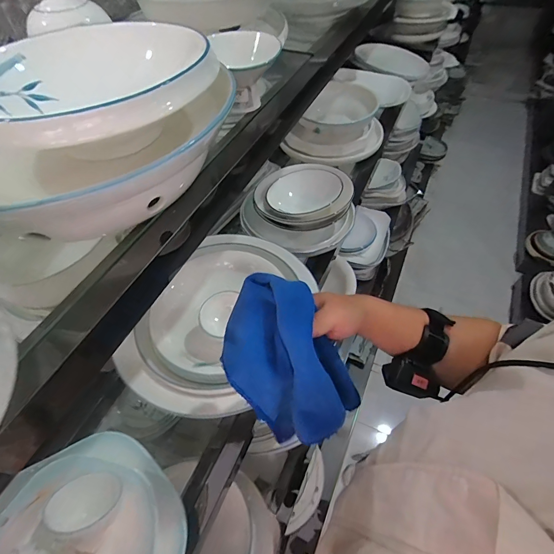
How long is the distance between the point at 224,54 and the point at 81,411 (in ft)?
2.18

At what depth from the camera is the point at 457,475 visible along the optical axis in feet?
0.74

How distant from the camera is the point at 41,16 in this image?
517 millimetres

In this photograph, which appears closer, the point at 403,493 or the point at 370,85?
the point at 403,493

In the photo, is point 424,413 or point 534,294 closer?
point 424,413

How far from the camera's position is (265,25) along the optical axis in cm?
72.3

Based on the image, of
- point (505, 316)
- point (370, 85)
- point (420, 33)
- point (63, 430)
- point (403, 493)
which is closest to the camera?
point (403, 493)

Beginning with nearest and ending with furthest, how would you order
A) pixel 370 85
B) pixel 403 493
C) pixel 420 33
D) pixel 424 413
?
pixel 403 493 < pixel 424 413 < pixel 370 85 < pixel 420 33

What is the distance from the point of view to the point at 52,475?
1.610 feet

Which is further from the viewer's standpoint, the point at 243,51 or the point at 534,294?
the point at 534,294

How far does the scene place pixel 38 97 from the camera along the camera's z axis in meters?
0.40

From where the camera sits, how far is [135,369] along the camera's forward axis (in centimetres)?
55.8

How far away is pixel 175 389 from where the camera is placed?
21.57 inches

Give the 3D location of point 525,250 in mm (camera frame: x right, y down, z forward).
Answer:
(1283, -134, 1801)

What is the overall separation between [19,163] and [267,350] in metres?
0.29

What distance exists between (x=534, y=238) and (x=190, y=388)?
194.3cm

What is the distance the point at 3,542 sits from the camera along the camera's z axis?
43.3 centimetres

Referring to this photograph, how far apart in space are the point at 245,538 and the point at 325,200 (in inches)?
26.50

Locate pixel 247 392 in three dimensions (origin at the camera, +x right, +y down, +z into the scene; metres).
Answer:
(-0.030, 0.117, 0.356)

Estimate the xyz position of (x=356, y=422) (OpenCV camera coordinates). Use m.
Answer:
(0.355, 0.647, 1.552)

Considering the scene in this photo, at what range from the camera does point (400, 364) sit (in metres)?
0.42

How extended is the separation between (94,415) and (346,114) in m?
1.04

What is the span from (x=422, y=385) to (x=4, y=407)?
1.334 feet
